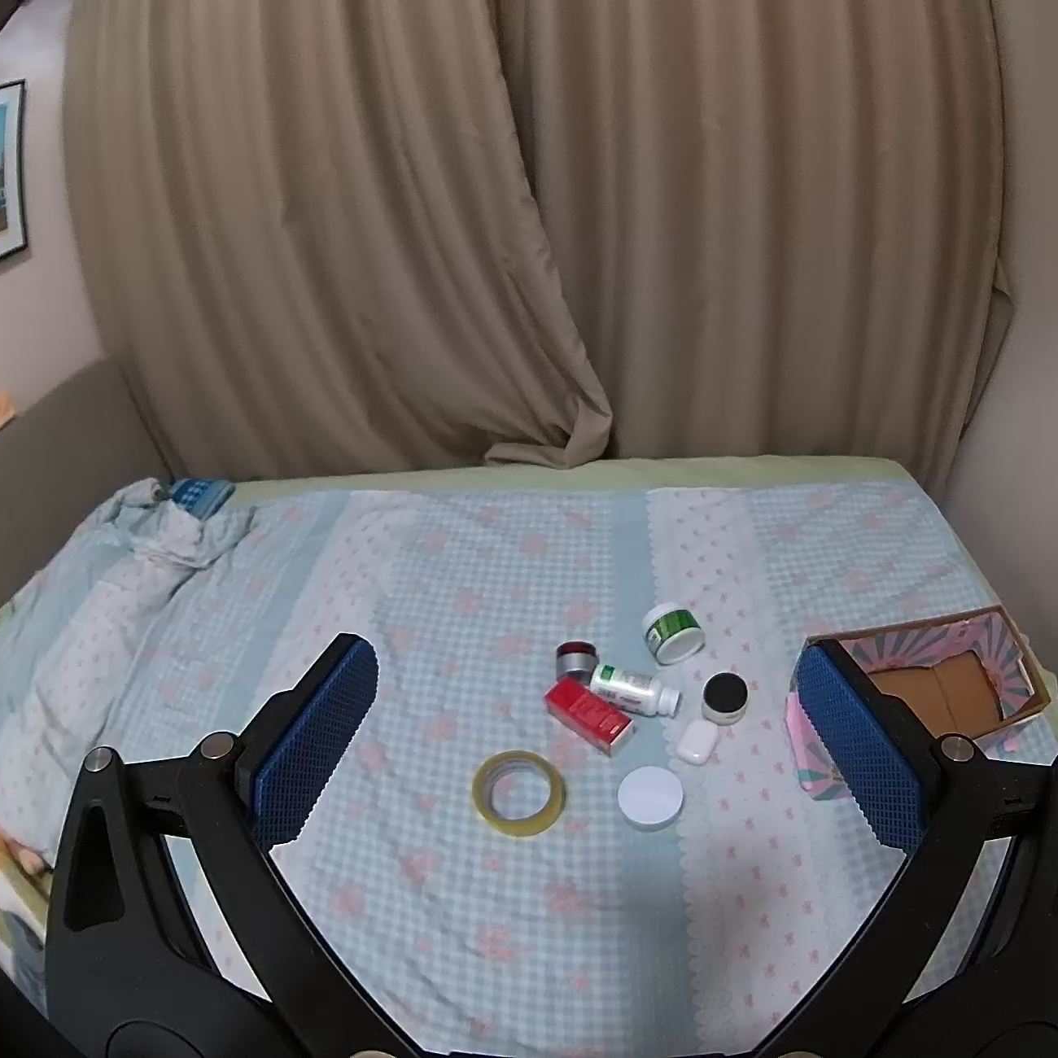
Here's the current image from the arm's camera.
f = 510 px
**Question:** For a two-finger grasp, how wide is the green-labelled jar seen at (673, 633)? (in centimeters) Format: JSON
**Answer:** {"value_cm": 7.6}

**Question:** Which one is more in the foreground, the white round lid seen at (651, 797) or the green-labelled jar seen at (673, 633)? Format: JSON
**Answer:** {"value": "white round lid"}

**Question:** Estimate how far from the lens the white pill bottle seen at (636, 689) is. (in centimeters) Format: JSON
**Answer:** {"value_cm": 60.2}

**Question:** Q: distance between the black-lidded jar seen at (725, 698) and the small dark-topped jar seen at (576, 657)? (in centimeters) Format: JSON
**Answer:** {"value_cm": 20.2}

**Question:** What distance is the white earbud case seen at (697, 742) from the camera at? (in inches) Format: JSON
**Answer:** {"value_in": 23.0}

